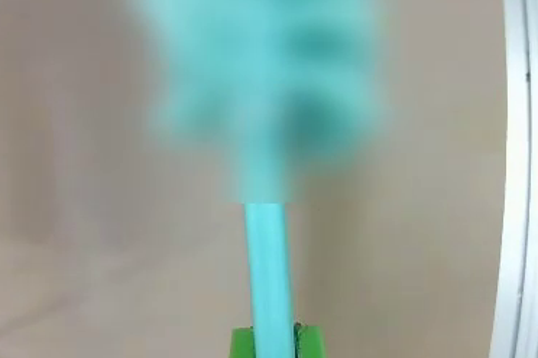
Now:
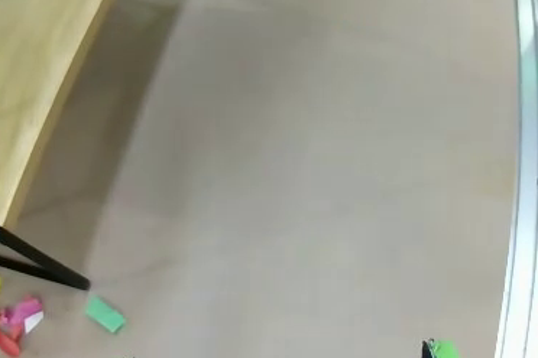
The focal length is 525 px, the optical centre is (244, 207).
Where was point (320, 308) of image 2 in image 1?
hidden
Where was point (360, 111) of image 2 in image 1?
hidden
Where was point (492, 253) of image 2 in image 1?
[480, 239]
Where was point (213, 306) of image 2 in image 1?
[118, 356]
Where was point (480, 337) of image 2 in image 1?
[466, 355]
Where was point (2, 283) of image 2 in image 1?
out of view
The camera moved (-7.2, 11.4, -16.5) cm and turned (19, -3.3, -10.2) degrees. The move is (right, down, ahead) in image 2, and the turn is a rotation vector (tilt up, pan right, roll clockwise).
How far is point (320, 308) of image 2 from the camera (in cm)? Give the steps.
In image 1: hidden, so can't triangulate
Depth by eye ≈ 46.9 cm
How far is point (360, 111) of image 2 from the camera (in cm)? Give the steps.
In image 1: hidden, so can't triangulate
Depth by eye ≈ 53.7 cm
